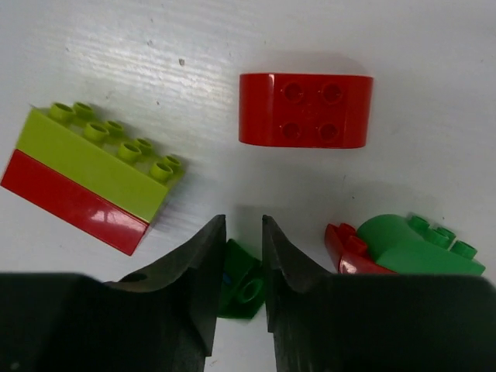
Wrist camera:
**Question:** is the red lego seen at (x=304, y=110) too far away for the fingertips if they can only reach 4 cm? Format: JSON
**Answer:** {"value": true}

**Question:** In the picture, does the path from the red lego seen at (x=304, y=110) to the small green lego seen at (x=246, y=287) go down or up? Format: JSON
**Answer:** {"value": "down"}

